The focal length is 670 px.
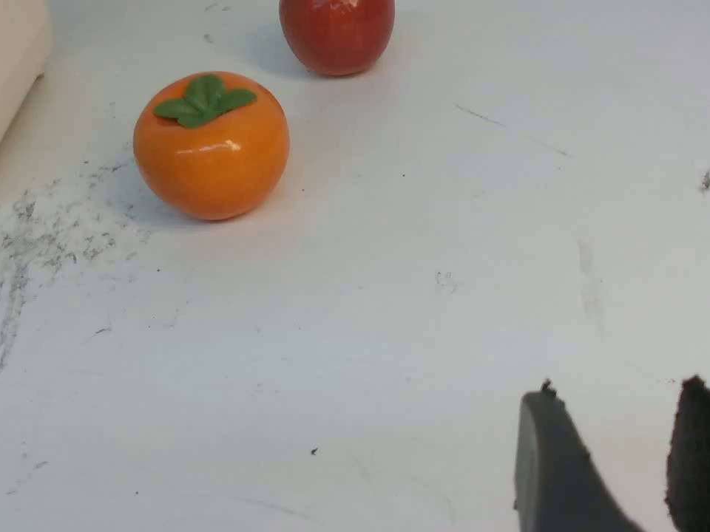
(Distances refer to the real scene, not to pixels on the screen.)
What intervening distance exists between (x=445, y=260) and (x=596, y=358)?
0.086m

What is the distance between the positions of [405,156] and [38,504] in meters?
0.257

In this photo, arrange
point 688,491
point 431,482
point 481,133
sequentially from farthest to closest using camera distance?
1. point 481,133
2. point 431,482
3. point 688,491

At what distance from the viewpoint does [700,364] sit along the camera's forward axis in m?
0.263

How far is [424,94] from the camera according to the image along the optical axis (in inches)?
17.48

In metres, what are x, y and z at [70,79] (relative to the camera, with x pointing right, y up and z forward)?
(-0.221, 0.145, 0.527)

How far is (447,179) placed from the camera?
0.373 m

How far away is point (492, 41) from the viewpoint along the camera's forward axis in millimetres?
489

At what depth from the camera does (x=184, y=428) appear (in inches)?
10.64

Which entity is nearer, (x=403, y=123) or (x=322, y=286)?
(x=322, y=286)

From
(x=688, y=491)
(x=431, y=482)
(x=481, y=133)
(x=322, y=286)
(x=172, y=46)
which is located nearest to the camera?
(x=688, y=491)

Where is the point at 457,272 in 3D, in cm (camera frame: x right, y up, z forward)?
(4.8, -0.3, 31.7)

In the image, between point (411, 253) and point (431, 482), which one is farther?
point (411, 253)

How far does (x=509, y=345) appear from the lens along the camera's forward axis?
0.281m

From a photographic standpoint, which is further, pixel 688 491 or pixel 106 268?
pixel 106 268

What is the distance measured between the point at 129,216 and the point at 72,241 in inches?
1.31

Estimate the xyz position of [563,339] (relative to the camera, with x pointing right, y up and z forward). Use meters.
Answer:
(0.087, -0.031, 0.280)

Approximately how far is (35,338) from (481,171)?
24.4 centimetres

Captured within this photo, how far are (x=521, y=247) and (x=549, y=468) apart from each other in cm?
24.5

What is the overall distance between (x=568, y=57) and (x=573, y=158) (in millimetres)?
119

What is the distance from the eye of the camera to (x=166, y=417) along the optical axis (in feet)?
0.903

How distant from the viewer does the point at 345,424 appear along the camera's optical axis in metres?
0.262

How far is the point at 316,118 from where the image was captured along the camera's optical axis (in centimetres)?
43.9
